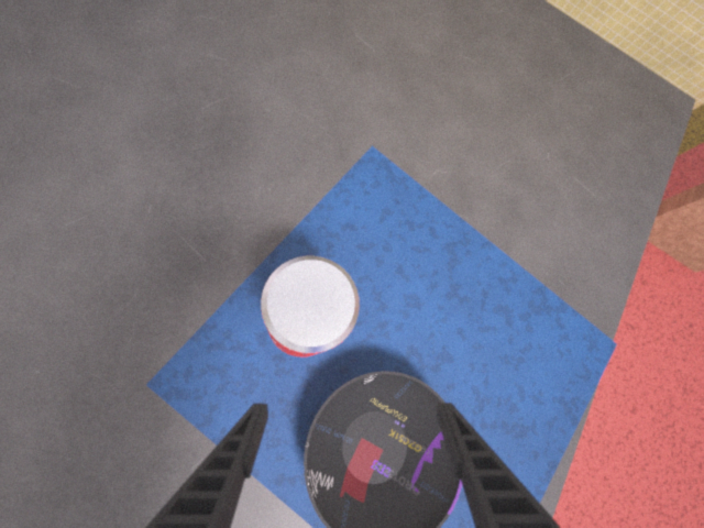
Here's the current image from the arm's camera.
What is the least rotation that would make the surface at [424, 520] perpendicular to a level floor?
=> ~33°
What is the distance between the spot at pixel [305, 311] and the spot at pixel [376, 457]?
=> ~179mm
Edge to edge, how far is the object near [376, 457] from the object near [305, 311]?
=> ~32mm
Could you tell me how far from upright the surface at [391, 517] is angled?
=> ~41°
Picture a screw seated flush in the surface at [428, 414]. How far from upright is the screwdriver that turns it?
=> ~50°
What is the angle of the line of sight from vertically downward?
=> ~18°
